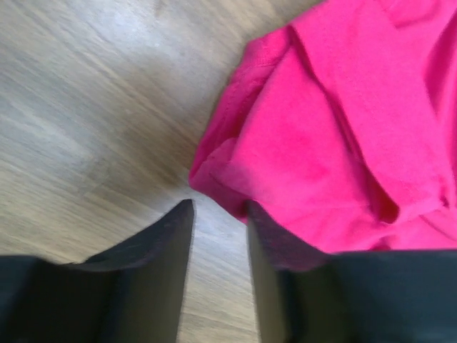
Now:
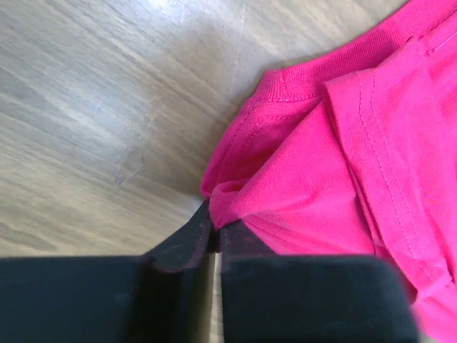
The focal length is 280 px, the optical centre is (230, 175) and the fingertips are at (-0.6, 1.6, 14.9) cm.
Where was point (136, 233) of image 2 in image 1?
[95, 246]
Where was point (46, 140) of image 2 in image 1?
[6, 146]
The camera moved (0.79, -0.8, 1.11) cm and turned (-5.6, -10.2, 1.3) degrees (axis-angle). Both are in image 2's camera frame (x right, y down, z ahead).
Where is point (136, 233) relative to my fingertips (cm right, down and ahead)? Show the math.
Match in image 1: (95, 246)
Lens distortion: small
Corrected for the turn = (95, 246) rotated by (5.6, 10.2, -1.3) degrees = (155, 216)
Disparity in x = 155 − 136 = 19 px
Pixels from centre = 155 − 230 = -75 px
Depth = (focal length × move right − pixels from centre × move ahead) / disparity = (280 × 0.79 − (-75) × 1.11) / 19 = (221.2 − (-83.25)) / 19 = 304.45 / 19 = 16.0 cm
Right of the camera = (x − centre x) × depth / focal length = (136 − 230) × 16.0 / 280 = -5.4 cm
Down from the camera = (y − centre y) × depth / focal length = (233 − 175) × 16.0 / 280 = 3.3 cm
From the fingertips = (right, down, depth) − fingertips = (-5.4, 3.3, 16.0) − (-0.6, 1.6, 14.9) = (-4.8, 1.7, 1.1) cm
Would closing now pinch that exact spot? no
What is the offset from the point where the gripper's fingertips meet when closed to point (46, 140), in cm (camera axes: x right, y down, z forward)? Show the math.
Match in image 1: (6, 146)
Lens distortion: small
Corrected for the turn = (6, 146) rotated by (5.6, 10.2, -1.3) degrees = (75, 127)
Disparity in x = 75 − 46 = 29 px
Pixels from centre = 75 − 230 = -155 px
Depth = (focal length × move right − pixels from centre × move ahead) / disparity = (280 × 0.79 − (-155) × 1.11) / 29 = (221.2 − (-172.05)) / 29 = 393.25 / 29 = 13.6 cm
Right of the camera = (x − centre x) × depth / focal length = (46 − 230) × 13.6 / 280 = -8.9 cm
Down from the camera = (y − centre y) × depth / focal length = (140 − 175) × 13.6 / 280 = -1.7 cm
From the fingertips = (right, down, depth) − fingertips = (-8.9, -1.7, 13.6) − (-0.6, 1.6, 14.9) = (-8.3, -3.3, -1.3) cm
Would closing now pinch that exact spot? no
